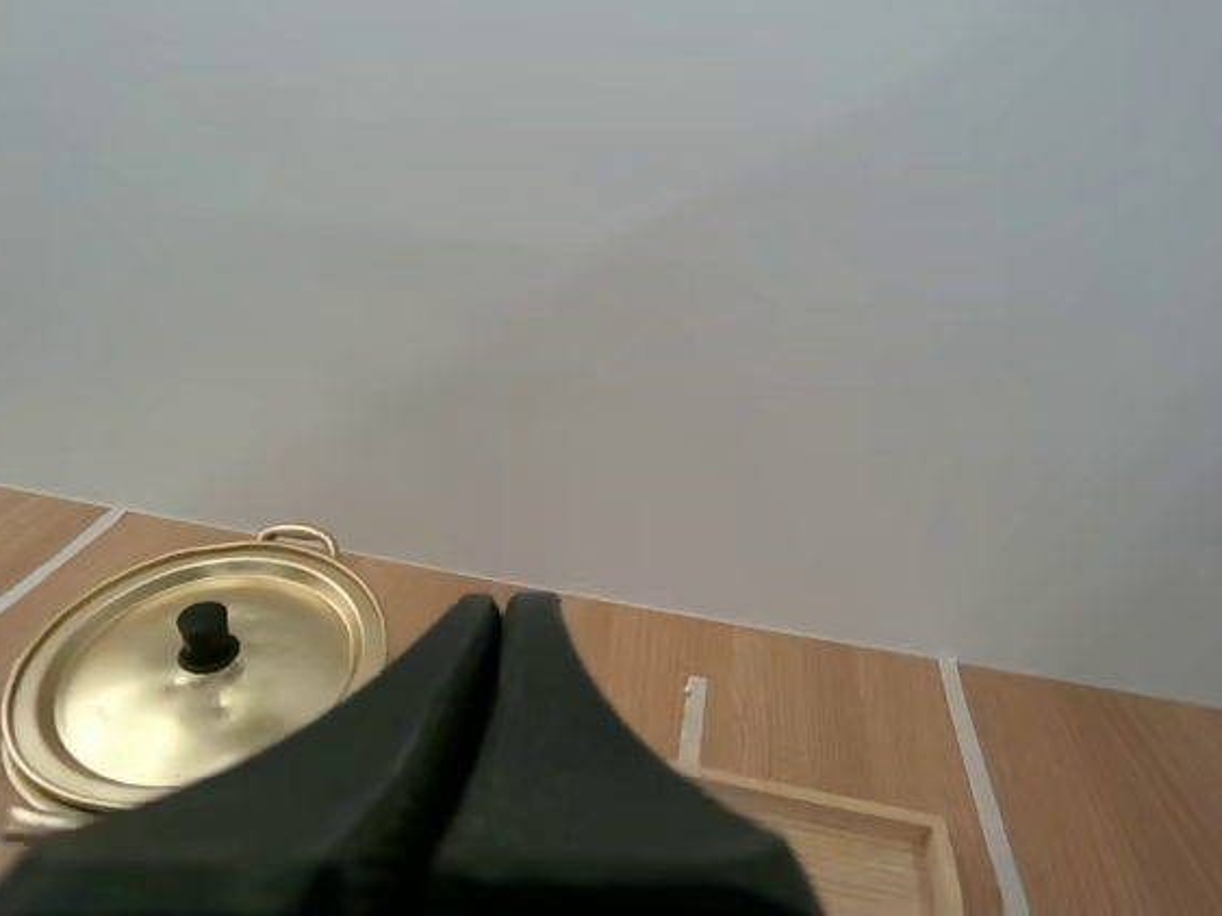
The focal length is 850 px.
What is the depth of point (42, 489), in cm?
65.5
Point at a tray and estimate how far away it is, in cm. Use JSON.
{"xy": [880, 860], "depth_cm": 41.2}
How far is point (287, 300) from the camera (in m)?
0.543
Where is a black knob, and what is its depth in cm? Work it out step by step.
Position in the image: (202, 624)
Endpoints: (206, 601), (210, 671)
Size in the image = √((210 - 206)² + (671 - 601)²) = 70 px
Actual size ≈ 3.3 cm
Depth = focal length · actual size / size in the image = 850 · 3.3 / 70 = 40.1 cm
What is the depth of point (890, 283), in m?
0.468
